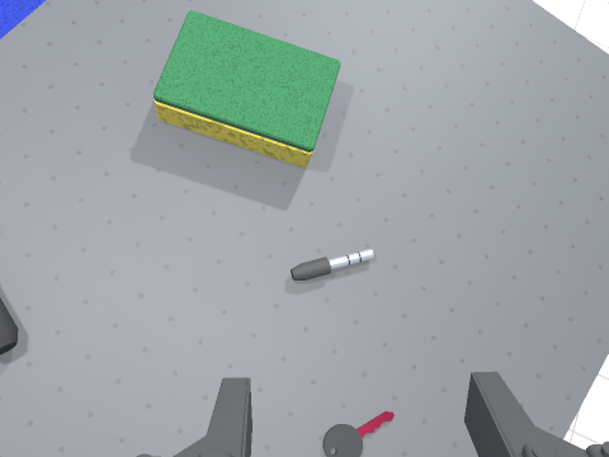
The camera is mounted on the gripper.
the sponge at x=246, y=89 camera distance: 36 cm
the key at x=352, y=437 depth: 33 cm
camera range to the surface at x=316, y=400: 34 cm
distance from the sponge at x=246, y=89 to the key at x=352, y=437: 22 cm
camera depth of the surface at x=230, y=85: 36 cm
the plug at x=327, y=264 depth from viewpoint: 35 cm
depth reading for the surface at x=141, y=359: 33 cm
